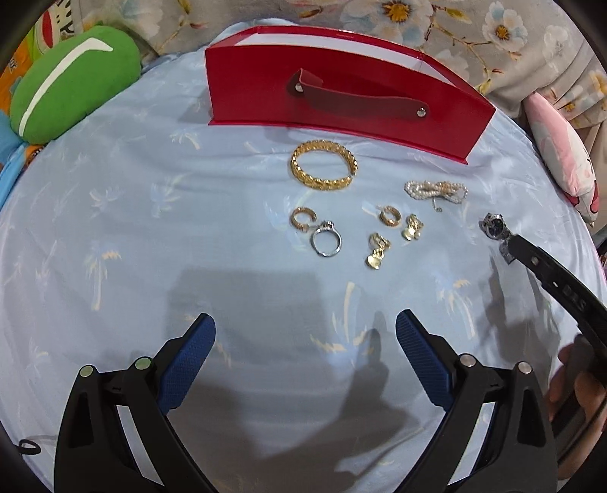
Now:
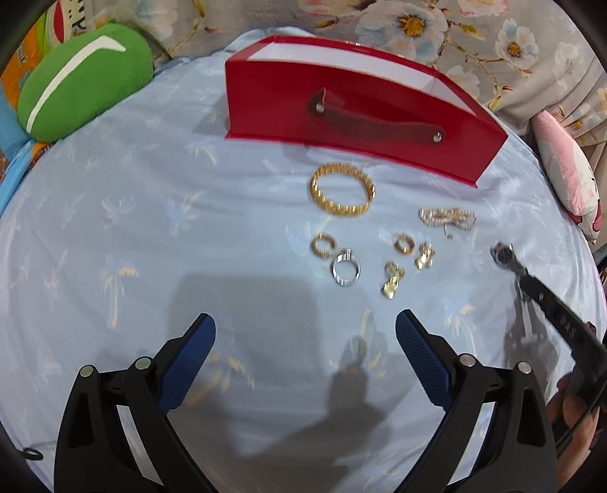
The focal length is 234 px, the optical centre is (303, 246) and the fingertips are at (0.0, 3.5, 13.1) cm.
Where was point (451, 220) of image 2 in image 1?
[439, 193]
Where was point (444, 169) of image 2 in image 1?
[432, 146]
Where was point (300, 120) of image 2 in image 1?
[281, 102]
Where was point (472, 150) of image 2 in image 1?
[459, 125]
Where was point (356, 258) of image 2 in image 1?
[337, 230]
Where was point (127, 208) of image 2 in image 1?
[113, 196]
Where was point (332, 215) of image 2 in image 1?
[313, 189]
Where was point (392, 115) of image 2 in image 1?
[374, 91]
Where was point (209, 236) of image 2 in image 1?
[189, 215]
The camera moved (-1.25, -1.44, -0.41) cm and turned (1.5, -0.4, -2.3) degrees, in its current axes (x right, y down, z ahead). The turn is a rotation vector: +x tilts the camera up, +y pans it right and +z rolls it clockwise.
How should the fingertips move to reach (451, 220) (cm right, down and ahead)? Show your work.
In image 1: (439, 193)
Lens distortion: too large to triangulate
Estimated depth: about 19.5 cm
Right of the camera: about 14.5 cm
Down from the camera: about -2.5 cm
From the fingertips = (right, down, depth) - fingertips = (14.5, -2.5, 19.5) - (0.0, 3.5, 13.1) = (14.5, -6.0, 6.4) cm
Between the fingers? no
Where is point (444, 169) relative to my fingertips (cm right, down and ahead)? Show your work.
In image 1: (432, 146)
Lens distortion: too large to triangulate
Estimated depth: about 24.1 cm
Right of the camera: about 17.5 cm
Down from the camera: about -9.5 cm
From the fingertips = (right, down, depth) - fingertips = (17.5, -9.5, 24.1) - (0.0, 3.5, 13.1) = (17.5, -13.0, 11.0) cm
Between the fingers? no
